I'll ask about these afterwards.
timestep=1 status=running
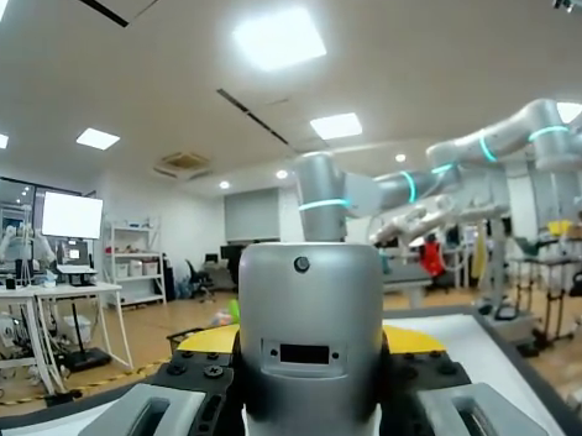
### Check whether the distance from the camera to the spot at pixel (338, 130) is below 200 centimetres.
no

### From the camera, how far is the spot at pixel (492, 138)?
around 54 centimetres

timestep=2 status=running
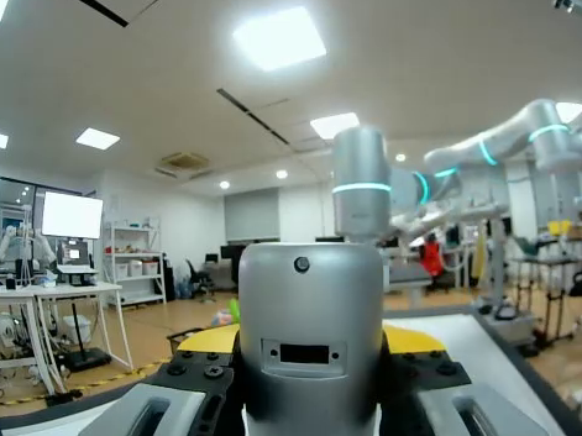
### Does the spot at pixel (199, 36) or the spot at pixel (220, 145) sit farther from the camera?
the spot at pixel (220, 145)

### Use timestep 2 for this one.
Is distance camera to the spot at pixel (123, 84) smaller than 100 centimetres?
no

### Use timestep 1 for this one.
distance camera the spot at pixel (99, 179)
around 411 centimetres

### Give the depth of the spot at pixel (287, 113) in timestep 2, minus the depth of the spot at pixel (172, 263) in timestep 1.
-215 centimetres

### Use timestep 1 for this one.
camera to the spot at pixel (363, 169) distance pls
around 505 centimetres

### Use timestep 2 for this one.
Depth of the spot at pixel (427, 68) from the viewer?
around 204 centimetres

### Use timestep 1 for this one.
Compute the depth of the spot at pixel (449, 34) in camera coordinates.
around 151 centimetres

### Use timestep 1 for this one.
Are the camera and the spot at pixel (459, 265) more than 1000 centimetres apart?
no

